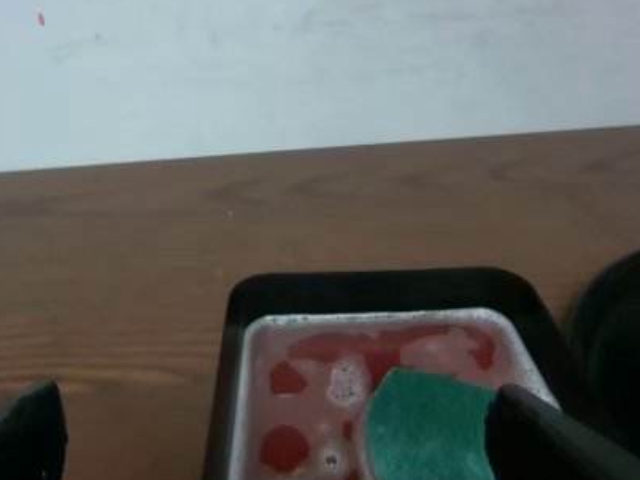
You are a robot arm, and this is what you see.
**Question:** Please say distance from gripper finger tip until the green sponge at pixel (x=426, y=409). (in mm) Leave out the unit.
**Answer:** 179

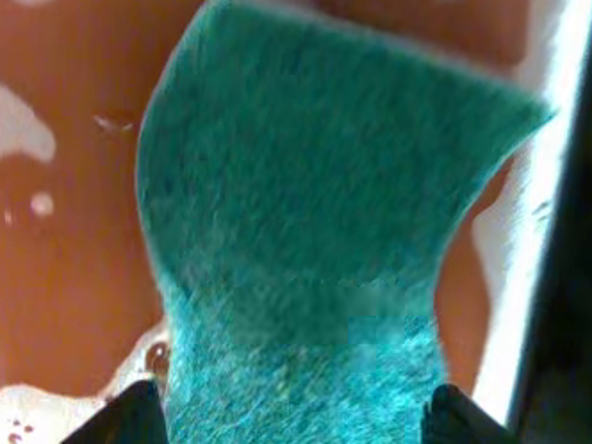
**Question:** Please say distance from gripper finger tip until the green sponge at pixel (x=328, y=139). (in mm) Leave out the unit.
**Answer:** 52

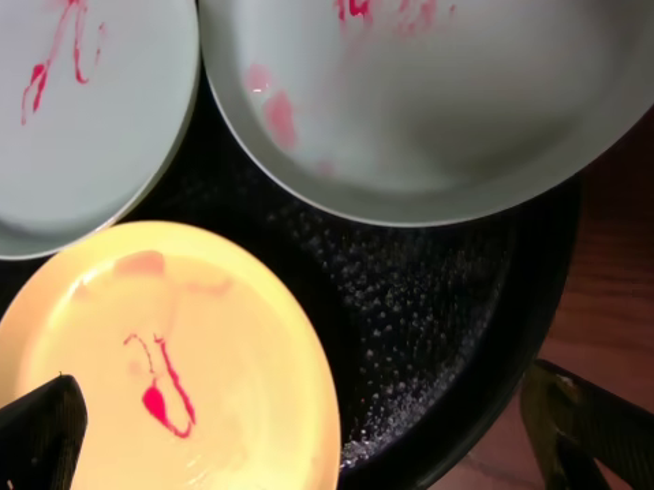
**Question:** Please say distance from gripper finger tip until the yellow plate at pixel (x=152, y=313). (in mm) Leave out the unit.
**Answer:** 143

